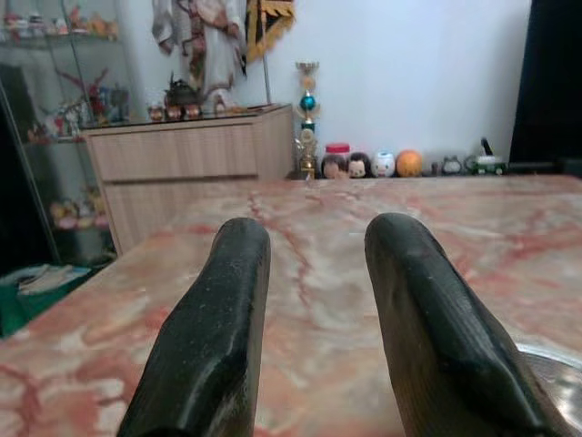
What's the distance from my viewpoint to the surface at (540,249)?
a) 30.4 cm
b) 17.5 cm
c) 53.0 cm
d) 92.1 cm
=> c
Which sits closer to the camera, the surface at (203,78) or the surface at (492,243), in this frame?
a) the surface at (203,78)
b) the surface at (492,243)
=> b
Work out how far the surface at (76,408) is from the camera's viewpoint.
a) 31.8 cm
b) 83.6 cm
c) 135.6 cm
d) 51.6 cm
=> a
Which has more distance from the camera: the surface at (421,306) or the surface at (231,46)?
a) the surface at (421,306)
b) the surface at (231,46)
=> b
what is distance between the surface at (203,78) and the surface at (421,306)
a) 83.7 cm
b) 143.5 cm
=> b
What's the distance to the surface at (538,290) from the camera position?
a) 62.4 cm
b) 43.3 cm
=> b
